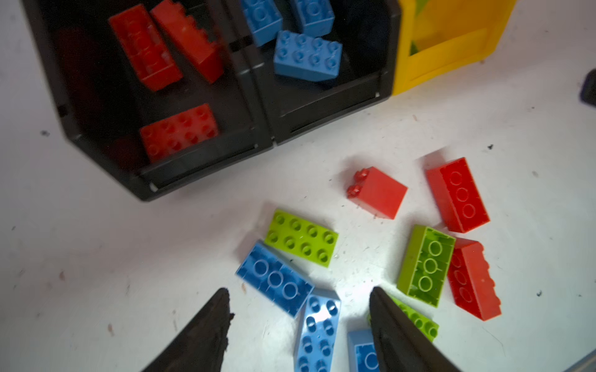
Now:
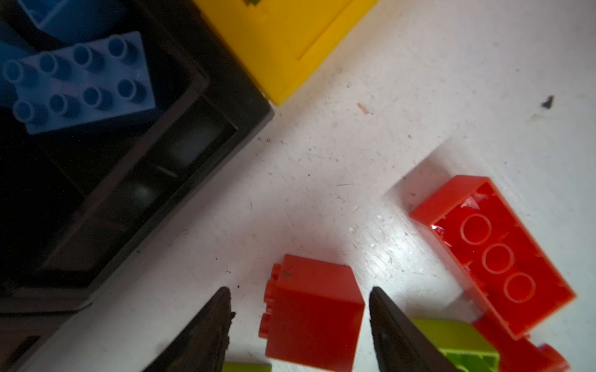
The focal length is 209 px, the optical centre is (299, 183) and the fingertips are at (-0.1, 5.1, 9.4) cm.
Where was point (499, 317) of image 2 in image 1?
[459, 221]
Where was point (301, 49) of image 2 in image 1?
[413, 77]
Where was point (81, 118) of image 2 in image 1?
[302, 65]
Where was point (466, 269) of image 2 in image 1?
[448, 193]
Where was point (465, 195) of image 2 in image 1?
[454, 161]
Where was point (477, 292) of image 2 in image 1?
[451, 206]
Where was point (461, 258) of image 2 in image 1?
[448, 187]
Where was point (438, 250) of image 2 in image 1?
[434, 191]
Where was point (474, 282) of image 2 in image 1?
[451, 200]
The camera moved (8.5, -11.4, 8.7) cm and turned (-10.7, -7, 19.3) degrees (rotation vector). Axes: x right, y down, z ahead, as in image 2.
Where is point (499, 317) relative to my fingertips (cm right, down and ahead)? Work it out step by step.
Match in image 1: (459, 221)
Lens distortion: small
With the camera's turn undone = (459, 221) rotated by (10.7, 7, -19.3) degrees = (502, 118)
Disparity in y = 118 - 317 = -199 px
Pixels from centre = 118 - 183 = -65 px
Depth = (focal length · move down - pixels from centre · move ahead) / disparity = (209 · (-11.4) - (-65) · 8.7) / (-199) = (-2382.6 - (-565.5)) / (-199) = -1817.1 / (-199) = 9.1 cm
Right of the camera ≈ 8.7 cm
Down from the camera ≈ 5.5 cm
From the fingertips = (right, down, depth) - fingertips = (8.7, 5.5, 9.1) - (-0.1, 5.1, 9.4) = (8.8, 0.4, -0.3) cm
Would closing now pinch that exact spot? no
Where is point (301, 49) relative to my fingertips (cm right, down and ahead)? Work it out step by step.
Match in image 1: (413, 77)
Lens distortion: small
With the camera's turn undone = (413, 77) rotated by (10.7, 7, -19.3) degrees = (409, -34)
Disparity in x = 409 - 301 = 108 px
Pixels from centre = 409 - 299 = 110 px
Depth = (focal length · move right - pixels from centre · move ahead) / disparity = (209 · 8.5 - 110 · 8.7) / 108 = (1776.5 - 957) / 108 = 819.5 / 108 = 7.6 cm
Right of the camera ≈ 0.1 cm
Down from the camera ≈ -4.6 cm
From the fingertips = (right, down, depth) - fingertips = (0.1, -4.6, 7.6) - (-0.1, 5.1, 9.4) = (0.2, -9.7, -1.8) cm
Would closing now pinch that exact spot? no
